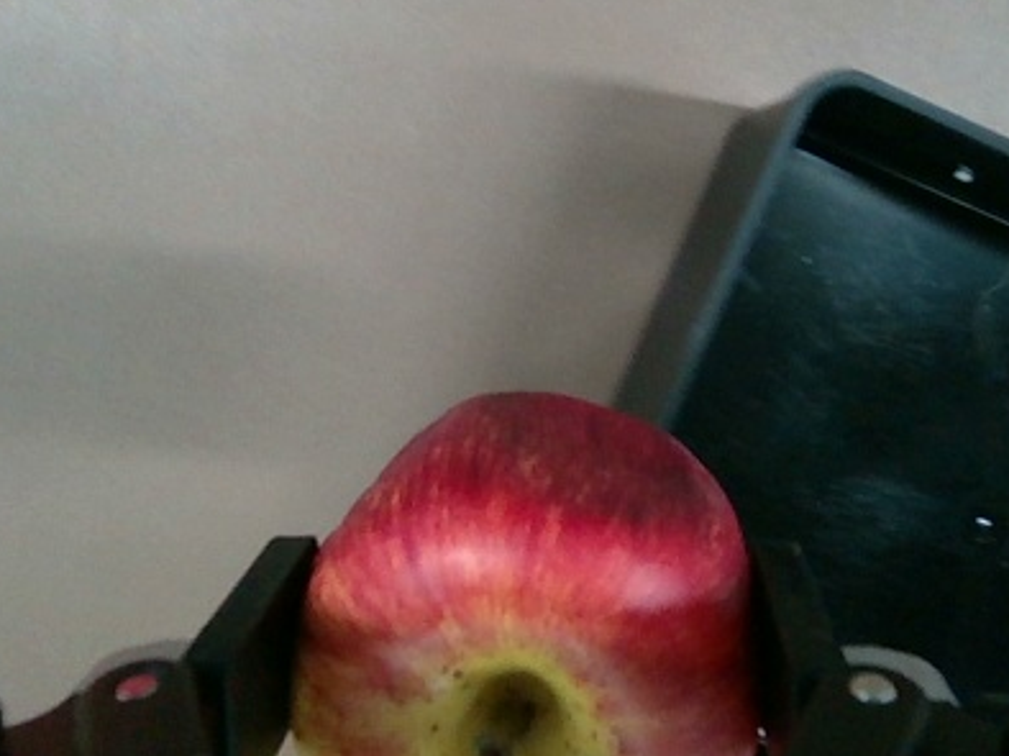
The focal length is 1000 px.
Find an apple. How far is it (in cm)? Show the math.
Position in the image: (526, 670)
Edge pixels: (303, 617), (746, 617)
Apparent span = 746 - 303 = 443 px
Actual span ~ 6.0 cm
Distance = focal length * actual span / apparent span = 1000 * 6.0 / 443 = 13.5 cm
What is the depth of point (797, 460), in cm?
36.7
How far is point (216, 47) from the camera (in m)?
0.334
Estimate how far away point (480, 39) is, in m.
0.340
